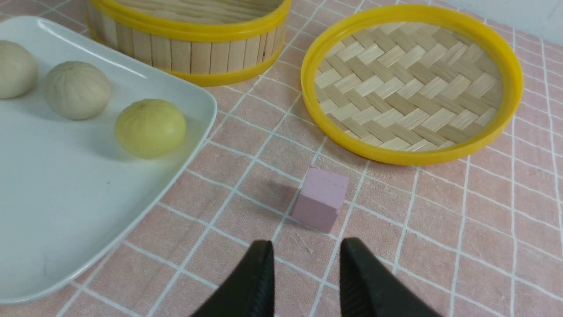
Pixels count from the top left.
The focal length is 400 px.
Input: How far is the surface at (213, 186) located from the surface at (339, 154)? Reply in plain English.
Output: The 3D distance between the surface at (213, 186) and the surface at (339, 154) comes to 12.8 cm.
Input: how much farther is the surface at (339, 154) compared to the surface at (93, 108)
Reply in plain English.
Output: From the camera, the surface at (339, 154) is more distant than the surface at (93, 108) by 5.1 cm.
Input: Which one's further back, the surface at (155, 59) or the surface at (89, 163)? Reply in plain English.
Output: Ranking the surface at (155, 59) and the surface at (89, 163) by depth, the farther comes out as the surface at (155, 59).
Input: Quick one: the surface at (213, 186) or the surface at (107, 246), which is farther out from the camera? Reply in plain English.
Output: Measured from the camera, the farther of the surface at (107, 246) and the surface at (213, 186) is the surface at (213, 186).
Input: Straight-line distance, the surface at (89, 163) to the surface at (131, 79)? Reply in plain English.
Output: distance from the surface at (89, 163) to the surface at (131, 79) is roughly 10.6 cm
Input: Estimate how far from the lens the surface at (131, 79) is. Reply in plain English.
Output: The range from the camera to the surface at (131, 79) is 38.9 cm.
